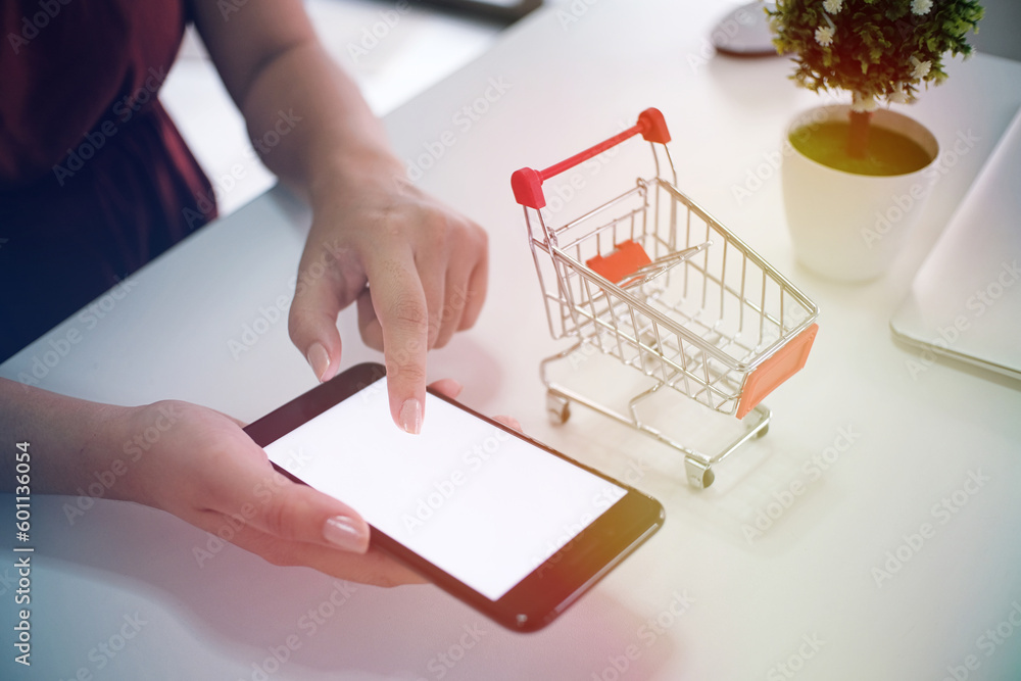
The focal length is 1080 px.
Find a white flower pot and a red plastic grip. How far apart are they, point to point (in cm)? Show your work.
White flower pot: pixel (853, 203), depth ≈ 46.3 cm
Red plastic grip: pixel (535, 178), depth ≈ 41.0 cm
Difference across the image ≈ 13.8 cm
Depth difference = 46.3 - 41.0 = 5.3 cm
Distance = sqrt(difference across the image^2 + depth difference^2) = sqrt(13.8^2 + 5.3^2) = 14.8 cm
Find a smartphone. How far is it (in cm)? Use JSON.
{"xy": [463, 495], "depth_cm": 40.1}
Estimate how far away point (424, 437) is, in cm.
42.6
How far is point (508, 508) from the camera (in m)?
0.39
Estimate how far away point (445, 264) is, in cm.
49.3
